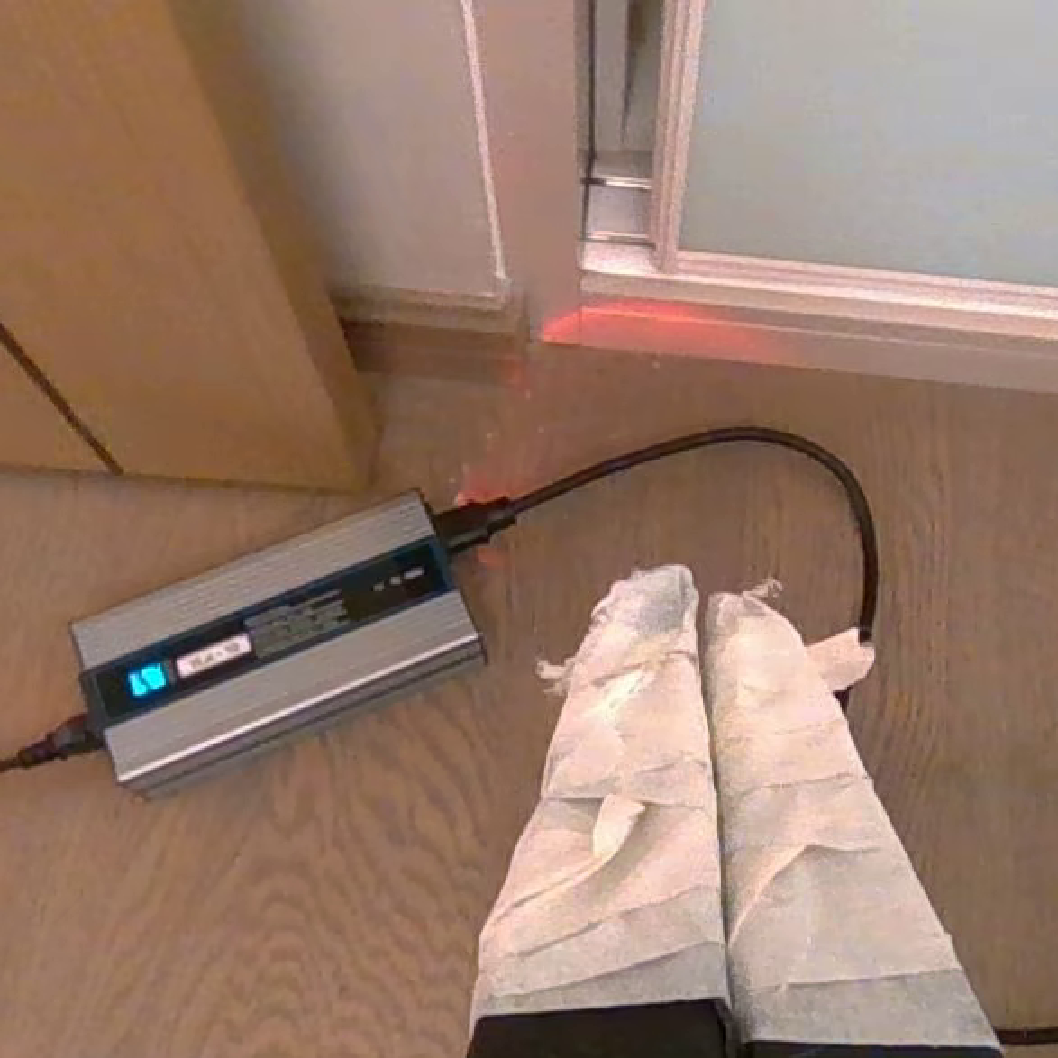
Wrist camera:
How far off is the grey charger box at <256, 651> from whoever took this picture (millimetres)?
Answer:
704 millimetres, roughly.
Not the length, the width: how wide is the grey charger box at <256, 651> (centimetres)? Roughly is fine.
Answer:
It measures about 11 centimetres.
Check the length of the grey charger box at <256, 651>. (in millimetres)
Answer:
It comes to about 228 millimetres.
